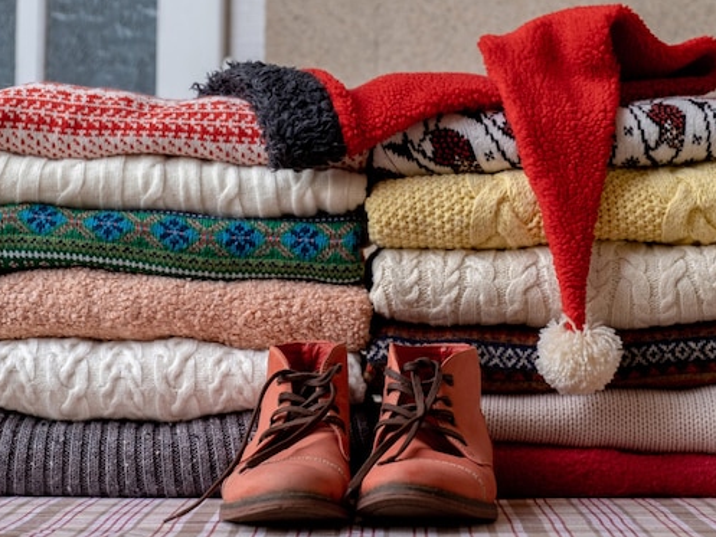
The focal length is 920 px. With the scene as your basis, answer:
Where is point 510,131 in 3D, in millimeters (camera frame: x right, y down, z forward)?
(140, -125, 842)

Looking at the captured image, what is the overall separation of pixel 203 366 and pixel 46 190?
22cm

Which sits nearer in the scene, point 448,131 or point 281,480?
point 281,480

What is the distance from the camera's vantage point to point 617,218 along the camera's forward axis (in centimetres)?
82

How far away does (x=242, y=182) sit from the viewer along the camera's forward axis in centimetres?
86

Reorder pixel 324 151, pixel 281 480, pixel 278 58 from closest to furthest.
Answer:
pixel 281 480, pixel 324 151, pixel 278 58

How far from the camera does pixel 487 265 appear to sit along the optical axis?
839mm

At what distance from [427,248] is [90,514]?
370 mm

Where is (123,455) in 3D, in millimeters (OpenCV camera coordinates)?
(-213, 170, 839)

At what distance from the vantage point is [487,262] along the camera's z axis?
843mm

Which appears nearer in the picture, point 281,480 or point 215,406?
point 281,480

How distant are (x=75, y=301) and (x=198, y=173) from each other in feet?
0.53

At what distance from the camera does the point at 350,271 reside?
33.8 inches

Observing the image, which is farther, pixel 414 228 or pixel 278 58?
pixel 278 58

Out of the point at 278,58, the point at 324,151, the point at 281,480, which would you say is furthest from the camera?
the point at 278,58

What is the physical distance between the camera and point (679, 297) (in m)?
0.82

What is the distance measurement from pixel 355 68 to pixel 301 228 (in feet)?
1.24

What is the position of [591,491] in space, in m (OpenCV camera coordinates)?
(0.21, 0.20, 0.83)

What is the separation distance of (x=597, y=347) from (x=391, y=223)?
211 millimetres

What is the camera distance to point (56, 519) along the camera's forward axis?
2.38 feet

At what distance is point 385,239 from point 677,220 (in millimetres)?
262

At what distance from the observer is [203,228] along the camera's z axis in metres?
0.86

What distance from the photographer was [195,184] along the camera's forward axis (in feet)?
2.83
